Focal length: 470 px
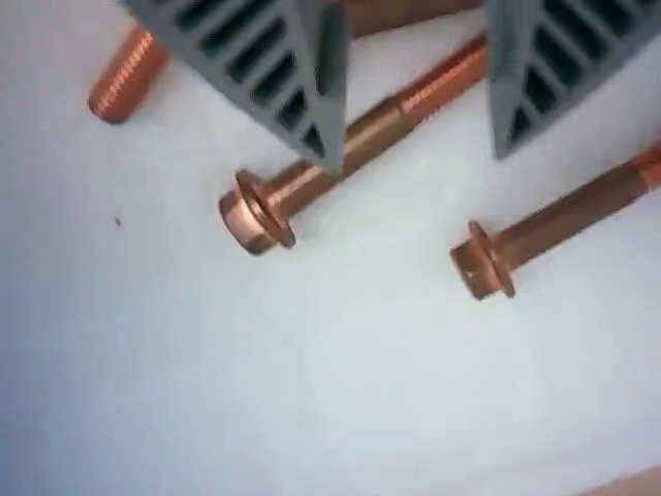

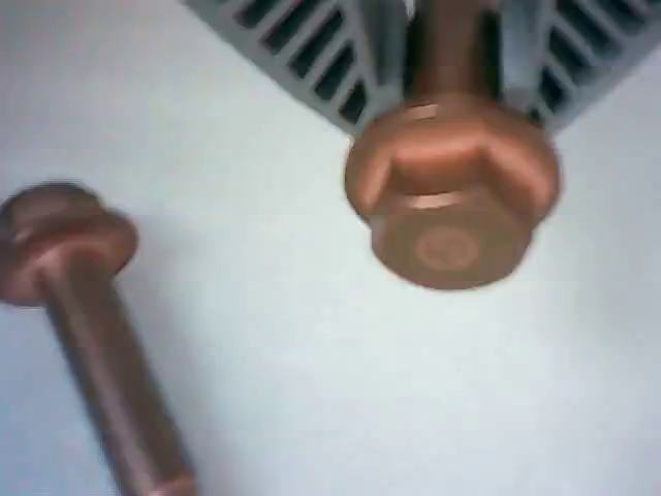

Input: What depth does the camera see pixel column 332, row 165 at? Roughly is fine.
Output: 16 cm
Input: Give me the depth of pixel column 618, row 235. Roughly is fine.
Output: 18 cm
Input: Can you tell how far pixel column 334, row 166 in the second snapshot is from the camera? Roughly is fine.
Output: 16 cm
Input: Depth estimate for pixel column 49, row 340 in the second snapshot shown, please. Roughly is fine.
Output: 19 cm
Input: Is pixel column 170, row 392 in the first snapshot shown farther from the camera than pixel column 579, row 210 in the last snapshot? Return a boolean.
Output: True
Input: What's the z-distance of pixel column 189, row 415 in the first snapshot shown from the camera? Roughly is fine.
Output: 21 cm
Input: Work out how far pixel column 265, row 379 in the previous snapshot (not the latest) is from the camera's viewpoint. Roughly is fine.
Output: 21 cm
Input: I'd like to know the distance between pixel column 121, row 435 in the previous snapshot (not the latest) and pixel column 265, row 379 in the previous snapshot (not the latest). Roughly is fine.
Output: 7 cm
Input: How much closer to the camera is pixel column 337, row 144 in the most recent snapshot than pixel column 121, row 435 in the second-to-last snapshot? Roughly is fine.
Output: 5 cm
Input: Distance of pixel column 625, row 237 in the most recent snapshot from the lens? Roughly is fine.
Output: 18 cm
